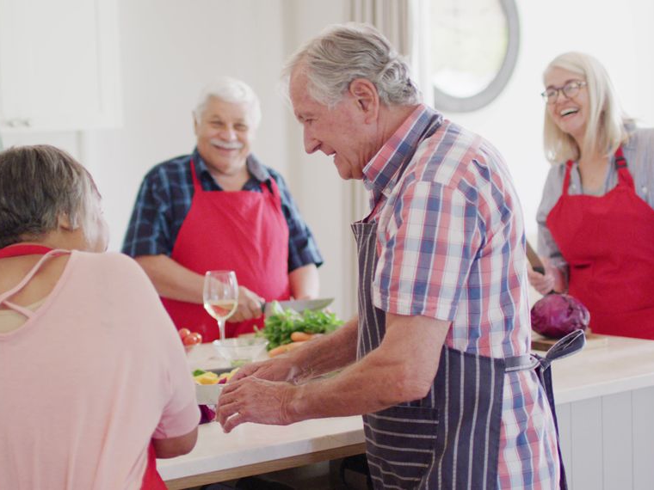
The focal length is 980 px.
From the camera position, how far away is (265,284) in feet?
11.3

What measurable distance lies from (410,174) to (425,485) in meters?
0.53

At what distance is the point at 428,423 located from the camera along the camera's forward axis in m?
1.68

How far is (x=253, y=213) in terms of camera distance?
347 cm

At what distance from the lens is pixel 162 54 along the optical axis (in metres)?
5.29

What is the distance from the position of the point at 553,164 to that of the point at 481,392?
176 cm

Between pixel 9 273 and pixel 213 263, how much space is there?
1.99m

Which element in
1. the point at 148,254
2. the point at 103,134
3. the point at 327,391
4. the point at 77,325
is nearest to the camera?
the point at 77,325

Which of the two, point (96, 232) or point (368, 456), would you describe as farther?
point (368, 456)

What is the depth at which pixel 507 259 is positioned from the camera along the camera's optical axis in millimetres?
1617

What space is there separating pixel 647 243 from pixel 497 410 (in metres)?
1.57

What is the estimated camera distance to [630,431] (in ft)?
7.75

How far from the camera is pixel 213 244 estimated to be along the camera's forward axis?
11.2 feet

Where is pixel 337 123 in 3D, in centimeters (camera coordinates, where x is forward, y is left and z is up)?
(170, -2, 21)

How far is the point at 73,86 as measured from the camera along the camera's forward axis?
4.73m

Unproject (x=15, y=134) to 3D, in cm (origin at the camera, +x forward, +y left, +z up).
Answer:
(481, 154, 55)

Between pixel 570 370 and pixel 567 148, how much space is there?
1.02 m

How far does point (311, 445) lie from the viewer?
186 cm

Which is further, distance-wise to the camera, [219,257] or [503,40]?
[503,40]

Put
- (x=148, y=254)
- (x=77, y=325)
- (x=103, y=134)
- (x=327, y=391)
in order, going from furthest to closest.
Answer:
(x=103, y=134), (x=148, y=254), (x=327, y=391), (x=77, y=325)

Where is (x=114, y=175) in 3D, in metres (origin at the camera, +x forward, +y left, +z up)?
(5.19, 1.13, 0.37)

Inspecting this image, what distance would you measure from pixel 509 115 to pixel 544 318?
10.9ft

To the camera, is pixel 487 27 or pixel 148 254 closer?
pixel 148 254
